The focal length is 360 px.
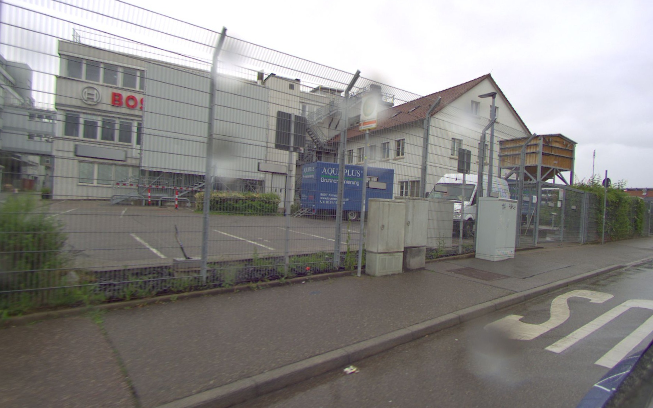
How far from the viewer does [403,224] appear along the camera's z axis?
23.5 ft

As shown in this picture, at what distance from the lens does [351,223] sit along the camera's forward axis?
6.85m

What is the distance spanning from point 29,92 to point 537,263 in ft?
32.8

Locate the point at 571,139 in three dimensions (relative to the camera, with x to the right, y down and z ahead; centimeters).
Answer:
(1320, -336, 2017)

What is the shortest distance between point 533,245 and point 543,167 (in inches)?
341

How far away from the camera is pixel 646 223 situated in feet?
71.9

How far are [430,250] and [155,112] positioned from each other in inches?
258

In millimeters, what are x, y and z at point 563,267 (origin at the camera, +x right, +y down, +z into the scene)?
(5522, 1427, 8689)

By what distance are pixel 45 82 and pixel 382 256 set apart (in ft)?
18.1

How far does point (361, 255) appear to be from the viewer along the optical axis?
661cm

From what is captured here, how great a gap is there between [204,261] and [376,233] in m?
3.09

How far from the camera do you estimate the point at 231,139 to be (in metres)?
5.40

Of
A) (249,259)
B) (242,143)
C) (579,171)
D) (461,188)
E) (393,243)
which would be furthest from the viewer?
(579,171)

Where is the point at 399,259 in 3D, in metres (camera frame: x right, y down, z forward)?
(1.40, 1.04, 7.11)

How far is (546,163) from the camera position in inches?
759

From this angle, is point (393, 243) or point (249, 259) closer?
point (249, 259)

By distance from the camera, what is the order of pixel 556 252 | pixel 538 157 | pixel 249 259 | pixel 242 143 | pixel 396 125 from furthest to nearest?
1. pixel 538 157
2. pixel 556 252
3. pixel 396 125
4. pixel 249 259
5. pixel 242 143

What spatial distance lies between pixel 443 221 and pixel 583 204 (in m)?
9.14

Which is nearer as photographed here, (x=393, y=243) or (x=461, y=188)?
(x=393, y=243)

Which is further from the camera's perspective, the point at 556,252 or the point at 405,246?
the point at 556,252

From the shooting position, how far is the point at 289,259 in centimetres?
651

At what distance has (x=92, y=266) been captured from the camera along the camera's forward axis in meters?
4.53

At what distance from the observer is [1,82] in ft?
14.1
